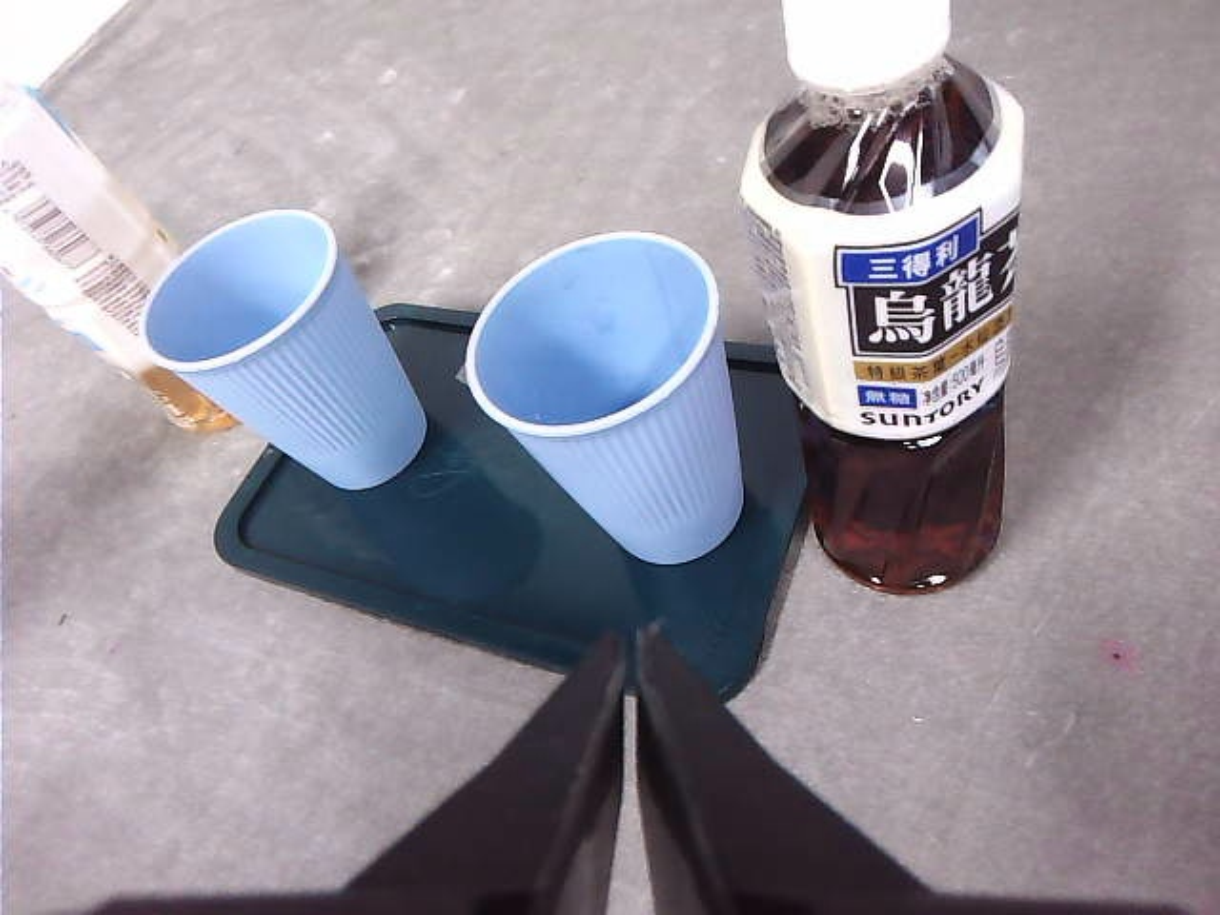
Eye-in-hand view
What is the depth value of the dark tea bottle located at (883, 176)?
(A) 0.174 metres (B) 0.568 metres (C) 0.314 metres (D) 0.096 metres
(A) 0.174 metres

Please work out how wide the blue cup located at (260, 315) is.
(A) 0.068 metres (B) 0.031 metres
(A) 0.068 metres

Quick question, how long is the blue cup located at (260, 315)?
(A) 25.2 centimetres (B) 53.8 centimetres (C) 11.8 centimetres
(C) 11.8 centimetres

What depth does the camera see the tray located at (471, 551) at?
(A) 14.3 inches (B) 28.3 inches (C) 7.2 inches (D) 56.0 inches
(A) 14.3 inches

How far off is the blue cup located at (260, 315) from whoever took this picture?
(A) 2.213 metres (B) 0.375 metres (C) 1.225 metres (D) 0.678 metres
(B) 0.375 metres

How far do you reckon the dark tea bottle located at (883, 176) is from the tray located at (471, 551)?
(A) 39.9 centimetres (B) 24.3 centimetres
(B) 24.3 centimetres

